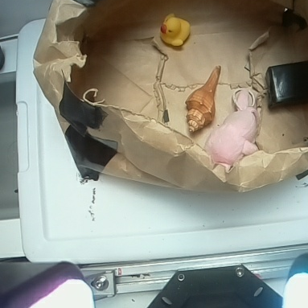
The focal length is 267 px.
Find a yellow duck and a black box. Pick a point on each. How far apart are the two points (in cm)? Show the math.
Yellow duck: at (174, 30), depth ≈ 28.3 cm
Black box: at (290, 83), depth ≈ 27.0 cm
Gap across the image ≈ 13.6 cm
Depth gap = 28.3 − 27.0 = 1.3 cm
Total distance = √(gap across the image² + depth gap²) = √(13.6² + 1.3²) = 13.7 cm
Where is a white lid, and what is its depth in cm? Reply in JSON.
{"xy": [177, 221], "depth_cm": 28.8}
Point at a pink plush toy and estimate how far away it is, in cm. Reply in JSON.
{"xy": [231, 134], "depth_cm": 25.9}
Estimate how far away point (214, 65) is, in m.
0.297
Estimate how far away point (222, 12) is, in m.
0.294
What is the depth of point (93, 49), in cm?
29.8
